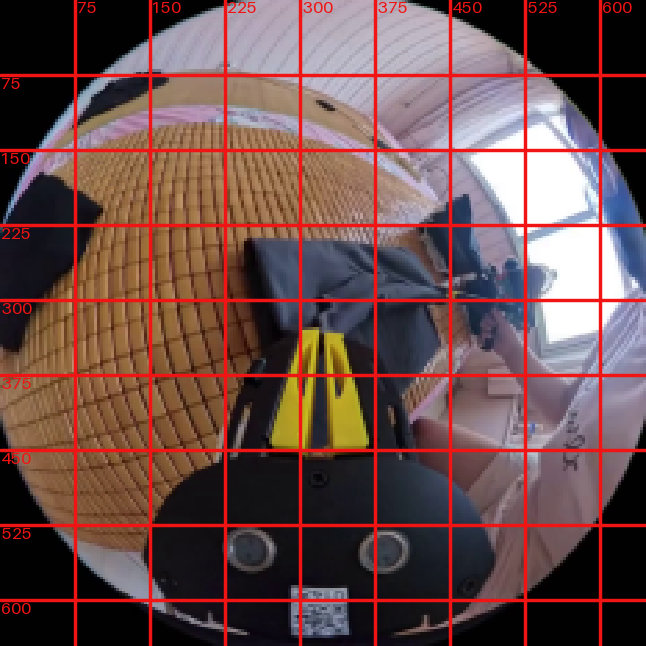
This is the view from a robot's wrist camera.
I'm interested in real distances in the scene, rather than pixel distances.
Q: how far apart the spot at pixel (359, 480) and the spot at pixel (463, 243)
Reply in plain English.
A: Around 934 millimetres, point to point.
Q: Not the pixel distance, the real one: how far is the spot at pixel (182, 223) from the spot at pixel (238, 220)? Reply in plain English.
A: Looks like 105 millimetres.
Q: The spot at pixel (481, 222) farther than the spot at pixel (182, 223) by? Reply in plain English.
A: 1197 millimetres behind.
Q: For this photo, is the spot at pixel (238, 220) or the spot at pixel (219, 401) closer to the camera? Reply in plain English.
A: It's the spot at pixel (219, 401).
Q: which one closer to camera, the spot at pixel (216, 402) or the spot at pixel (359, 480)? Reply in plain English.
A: Looks like the spot at pixel (359, 480).
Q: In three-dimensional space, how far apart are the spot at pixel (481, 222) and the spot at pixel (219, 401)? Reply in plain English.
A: About 2548 millimetres.
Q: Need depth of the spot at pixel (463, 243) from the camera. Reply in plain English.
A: Roughly 638 millimetres.
